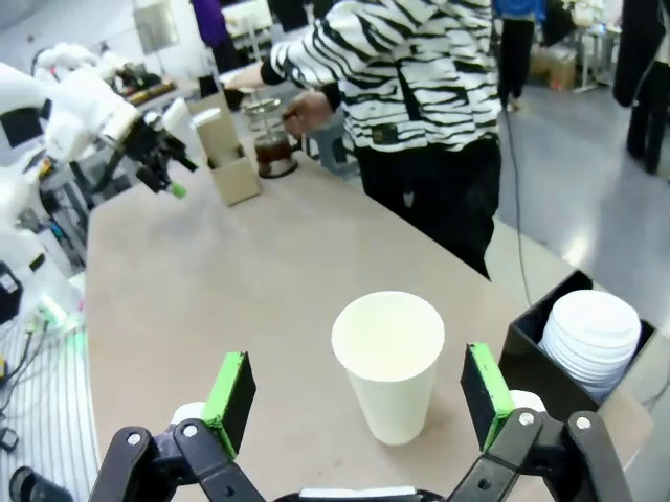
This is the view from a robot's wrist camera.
Operator: Distance of the jug at pixel x=274, y=152 from the lens? Roughly is fine. Tell me briefly.
Robot: About 85 cm from the camera.
Operator: Please report the distance between the lens and the cup at pixel x=389, y=361. Roughly is fine. Tell me briefly.
Robot: About 34 cm.
Operator: Is pixel x=291, y=196 or pixel x=70, y=200 the nearer one? Tell me briefly.
Robot: Pixel x=291, y=196, I think.
Operator: In the actual world, the cup at pixel x=389, y=361 is how far from the jug at pixel x=274, y=152? Roughly is fine. Tell me briefly.
Robot: Just about 64 cm.
